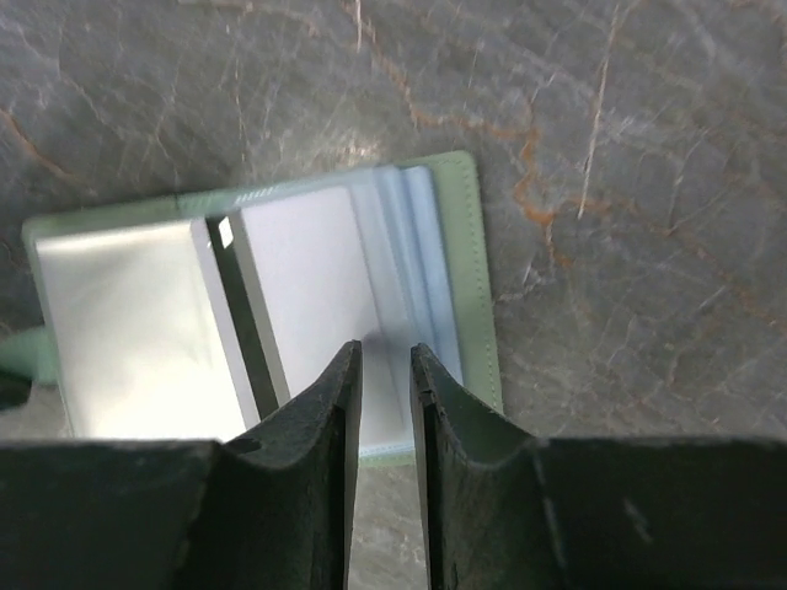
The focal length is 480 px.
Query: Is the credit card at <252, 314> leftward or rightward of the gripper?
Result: Left
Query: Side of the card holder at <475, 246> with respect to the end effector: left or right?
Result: Right
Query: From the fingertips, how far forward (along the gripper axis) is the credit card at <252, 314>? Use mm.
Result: Around 18 mm
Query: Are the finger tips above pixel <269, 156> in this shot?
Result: No
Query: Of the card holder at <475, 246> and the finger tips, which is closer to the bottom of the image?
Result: The finger tips
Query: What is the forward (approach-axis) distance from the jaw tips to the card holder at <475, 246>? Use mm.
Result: Around 32 mm
